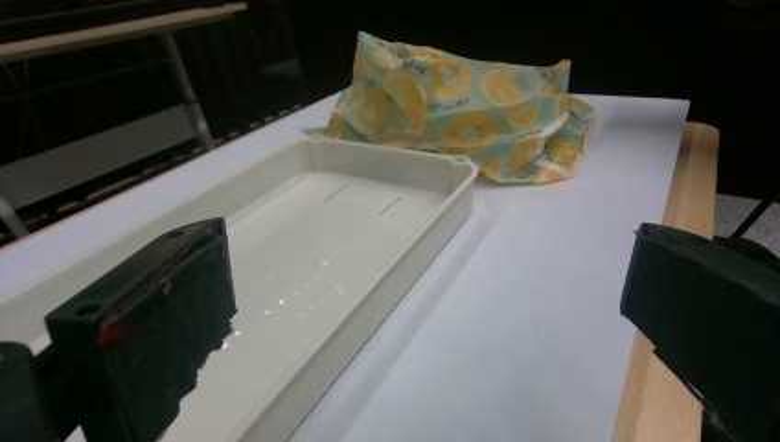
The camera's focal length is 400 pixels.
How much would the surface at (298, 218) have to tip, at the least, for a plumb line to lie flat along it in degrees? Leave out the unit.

90

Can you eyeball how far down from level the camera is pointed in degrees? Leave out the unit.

33

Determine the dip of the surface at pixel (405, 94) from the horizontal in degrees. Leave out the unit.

83

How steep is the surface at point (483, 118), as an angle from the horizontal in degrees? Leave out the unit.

84

